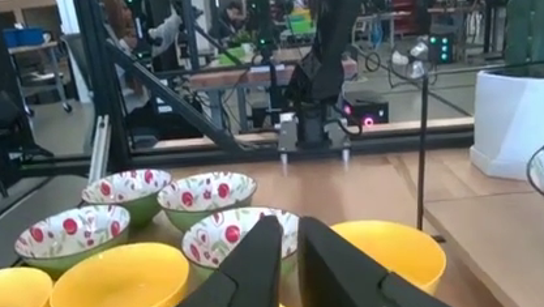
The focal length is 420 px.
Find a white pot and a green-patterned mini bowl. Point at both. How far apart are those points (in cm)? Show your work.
White pot: at (530, 109), depth ~ 53.2 cm
Green-patterned mini bowl: at (211, 192), depth ~ 56.2 cm
Gap across the image ~ 42.4 cm
Depth gap = 56.2 - 53.2 = 3.0 cm
Total distance = sqrt(gap across the image**2 + depth gap**2) = sqrt(42.4**2 + 3.0**2) = 42.5 cm
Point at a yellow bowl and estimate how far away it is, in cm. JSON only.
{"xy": [5, 294], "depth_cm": 40.2}
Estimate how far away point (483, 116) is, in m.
0.58
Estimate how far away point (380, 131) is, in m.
0.76
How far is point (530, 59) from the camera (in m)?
0.54
